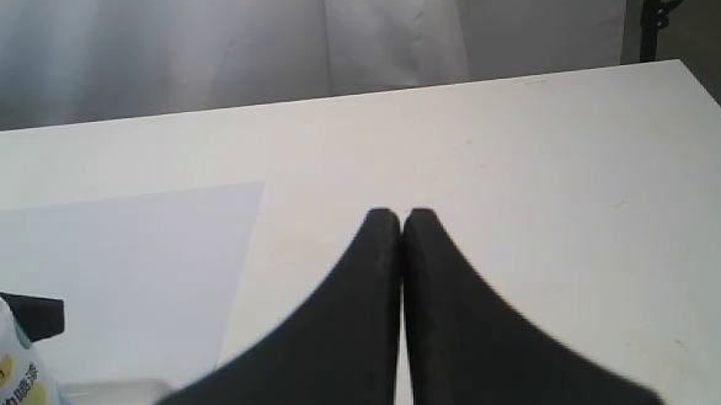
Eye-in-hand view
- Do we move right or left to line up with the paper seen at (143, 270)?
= left
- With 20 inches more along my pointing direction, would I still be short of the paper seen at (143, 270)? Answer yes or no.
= no
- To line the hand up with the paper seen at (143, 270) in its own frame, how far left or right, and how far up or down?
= left 7.5 inches / down 7.8 inches
